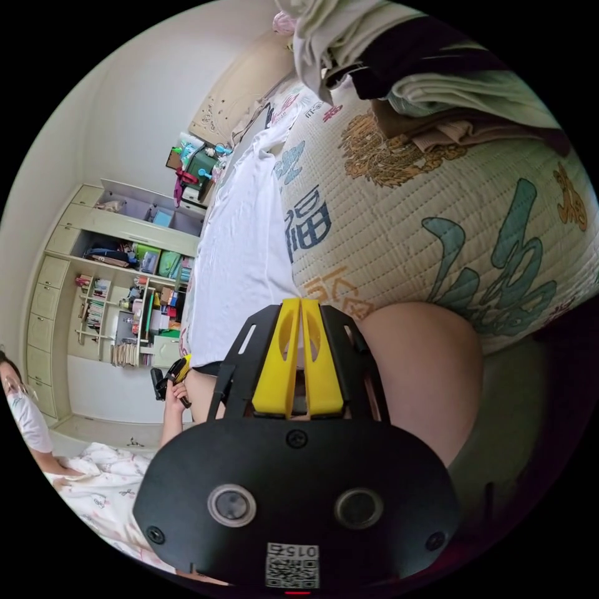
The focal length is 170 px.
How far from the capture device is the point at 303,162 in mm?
251

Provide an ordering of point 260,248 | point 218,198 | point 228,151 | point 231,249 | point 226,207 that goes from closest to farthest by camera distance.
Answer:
point 260,248, point 231,249, point 226,207, point 218,198, point 228,151

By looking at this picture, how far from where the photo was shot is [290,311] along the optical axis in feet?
0.352

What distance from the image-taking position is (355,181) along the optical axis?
162 millimetres

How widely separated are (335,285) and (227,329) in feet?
0.747

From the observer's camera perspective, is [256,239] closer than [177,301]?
Yes

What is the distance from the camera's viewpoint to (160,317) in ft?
8.027

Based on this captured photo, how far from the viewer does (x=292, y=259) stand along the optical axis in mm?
224

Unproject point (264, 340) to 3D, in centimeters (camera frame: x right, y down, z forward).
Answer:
(-1.7, 1.9, 8.5)

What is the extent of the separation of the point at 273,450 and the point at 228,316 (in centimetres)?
31.0

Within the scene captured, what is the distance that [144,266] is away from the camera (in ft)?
7.188

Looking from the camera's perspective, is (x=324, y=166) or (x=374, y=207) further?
(x=324, y=166)

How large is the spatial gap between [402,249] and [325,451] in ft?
0.499

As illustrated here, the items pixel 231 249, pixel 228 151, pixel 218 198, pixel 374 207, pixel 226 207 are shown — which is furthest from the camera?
pixel 228 151

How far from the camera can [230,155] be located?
1.390 metres

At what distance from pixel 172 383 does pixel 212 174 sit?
2.287 m

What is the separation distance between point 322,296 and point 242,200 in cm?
37.4

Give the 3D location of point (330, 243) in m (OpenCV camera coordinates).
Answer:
(0.035, -0.065, 0.182)

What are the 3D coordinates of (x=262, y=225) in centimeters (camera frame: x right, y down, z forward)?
(-6.0, -13.4, 28.2)

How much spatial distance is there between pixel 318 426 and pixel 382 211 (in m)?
0.171

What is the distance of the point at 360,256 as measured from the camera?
159mm

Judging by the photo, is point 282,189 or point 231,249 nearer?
point 282,189

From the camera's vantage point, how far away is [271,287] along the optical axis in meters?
0.233
